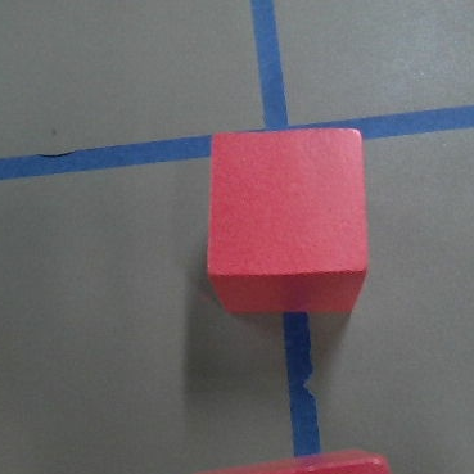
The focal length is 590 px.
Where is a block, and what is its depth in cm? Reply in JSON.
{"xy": [288, 251], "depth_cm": 18.7}
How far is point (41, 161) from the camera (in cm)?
25.8
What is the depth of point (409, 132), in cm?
24.6
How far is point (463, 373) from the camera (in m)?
0.222
